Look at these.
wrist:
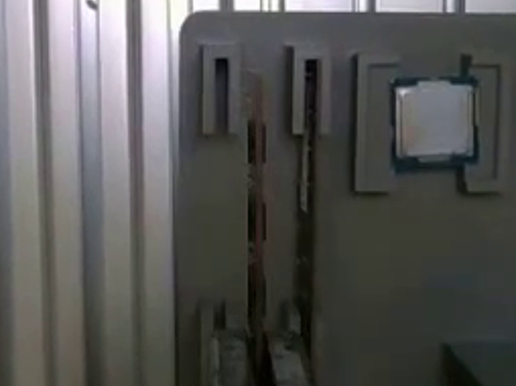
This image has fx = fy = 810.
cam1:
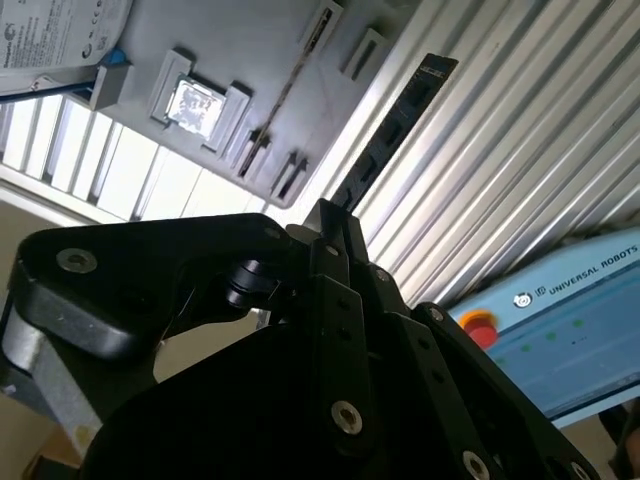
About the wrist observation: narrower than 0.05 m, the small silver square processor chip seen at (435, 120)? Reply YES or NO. YES
